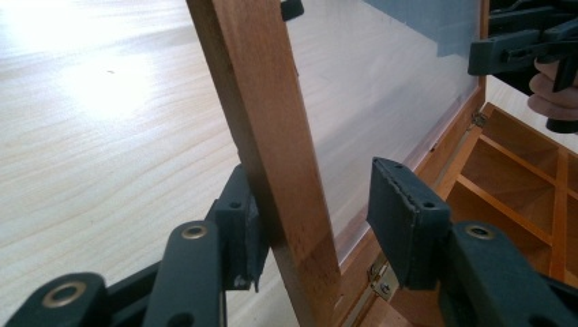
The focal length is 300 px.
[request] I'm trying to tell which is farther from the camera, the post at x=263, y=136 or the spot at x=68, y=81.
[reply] The spot at x=68, y=81
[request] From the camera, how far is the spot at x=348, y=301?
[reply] 9.8 centimetres
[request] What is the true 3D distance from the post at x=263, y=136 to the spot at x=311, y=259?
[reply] 3.9 centimetres
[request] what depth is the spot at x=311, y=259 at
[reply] 8.3 centimetres
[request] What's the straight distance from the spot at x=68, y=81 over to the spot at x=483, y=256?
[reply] 26.5 centimetres
